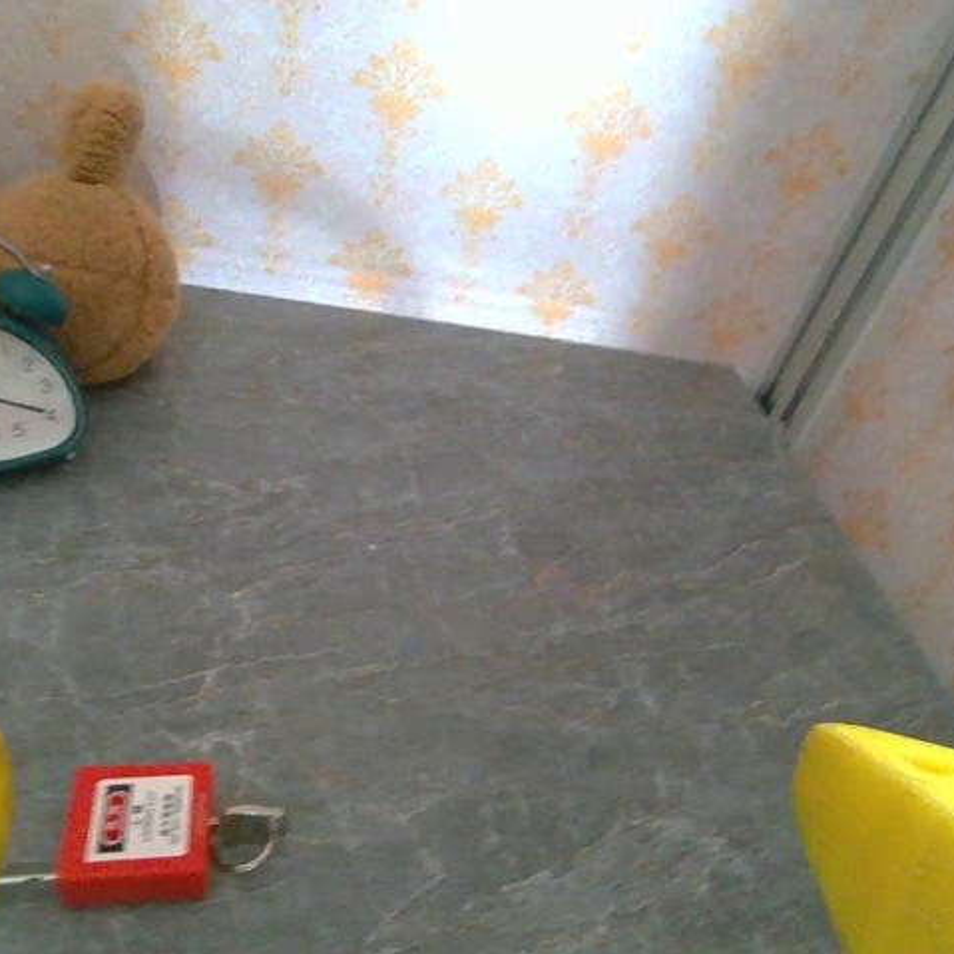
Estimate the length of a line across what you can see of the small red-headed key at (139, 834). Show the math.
True size ≈ 4.2 cm
Edges: (135, 766), (144, 901)
Apparent size = √((144 - 135)² + (901 - 766)²) = 135 px
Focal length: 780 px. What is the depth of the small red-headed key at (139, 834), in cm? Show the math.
Depth = focal length · true size / apparent size = 780 · 4.2 / 135 = 24.3 cm
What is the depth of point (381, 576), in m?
0.381
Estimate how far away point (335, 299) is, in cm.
59.0
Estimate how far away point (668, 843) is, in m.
0.299
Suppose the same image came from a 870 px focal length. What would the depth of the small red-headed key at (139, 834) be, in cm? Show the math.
Depth = focal length · true size / apparent size = 870 · 4.2 / 135 = 27.1 cm
